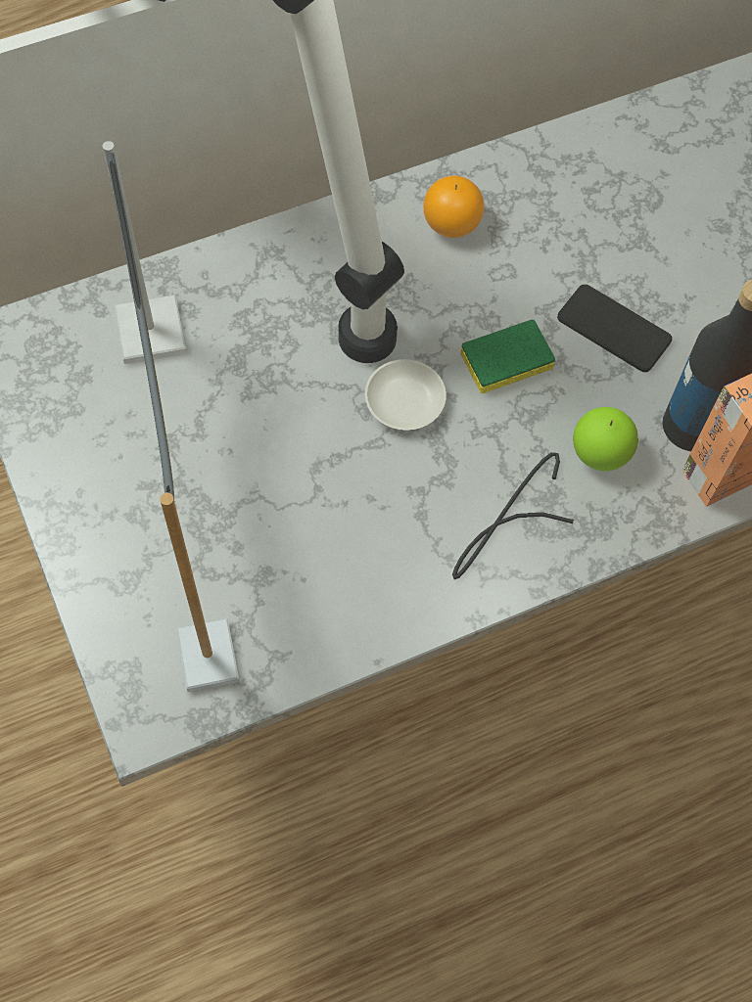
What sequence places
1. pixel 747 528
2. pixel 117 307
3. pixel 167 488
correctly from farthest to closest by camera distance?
pixel 747 528, pixel 117 307, pixel 167 488

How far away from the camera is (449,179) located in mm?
1824

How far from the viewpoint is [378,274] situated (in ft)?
5.377

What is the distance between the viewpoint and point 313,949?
7.533 ft

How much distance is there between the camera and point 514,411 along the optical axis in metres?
1.758

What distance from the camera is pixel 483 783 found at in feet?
7.948

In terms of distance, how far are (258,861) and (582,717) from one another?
62.5cm

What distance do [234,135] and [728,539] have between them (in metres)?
1.274

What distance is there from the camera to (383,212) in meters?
1.886

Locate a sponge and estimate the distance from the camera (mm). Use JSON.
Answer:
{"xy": [507, 356], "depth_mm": 1764}

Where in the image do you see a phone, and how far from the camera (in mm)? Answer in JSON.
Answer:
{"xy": [615, 328], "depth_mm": 1805}

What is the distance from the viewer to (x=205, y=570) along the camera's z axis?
5.426 feet

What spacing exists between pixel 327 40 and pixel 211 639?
674 millimetres

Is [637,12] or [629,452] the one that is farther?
[637,12]

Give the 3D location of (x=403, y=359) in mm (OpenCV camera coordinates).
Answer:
(36, -180, 1764)

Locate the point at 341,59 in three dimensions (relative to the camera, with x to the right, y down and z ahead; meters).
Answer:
(-0.035, -0.445, 1.394)

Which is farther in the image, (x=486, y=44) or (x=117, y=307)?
(x=486, y=44)

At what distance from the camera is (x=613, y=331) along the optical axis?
1.803 m

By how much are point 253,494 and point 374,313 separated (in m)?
0.269
